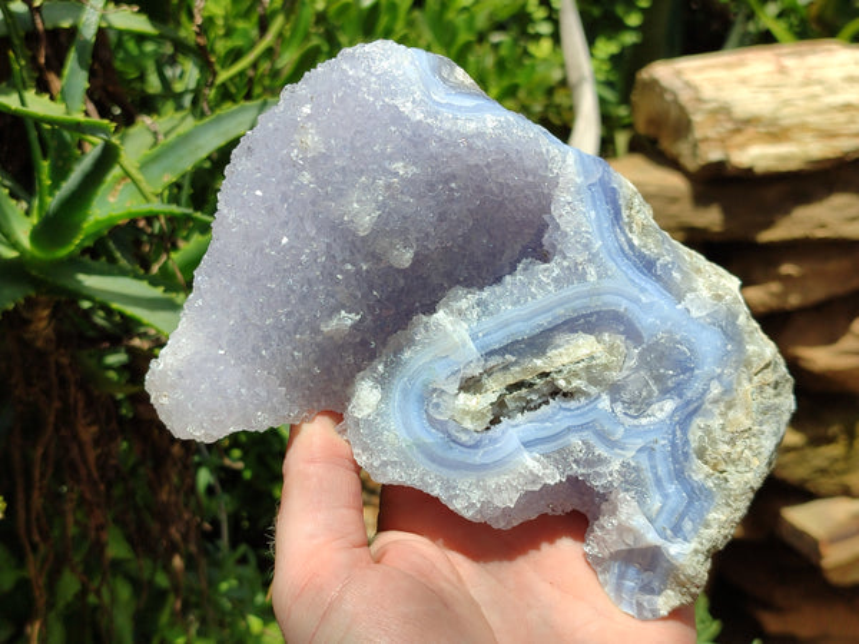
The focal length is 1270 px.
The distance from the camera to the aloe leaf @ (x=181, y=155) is 69 centimeters.
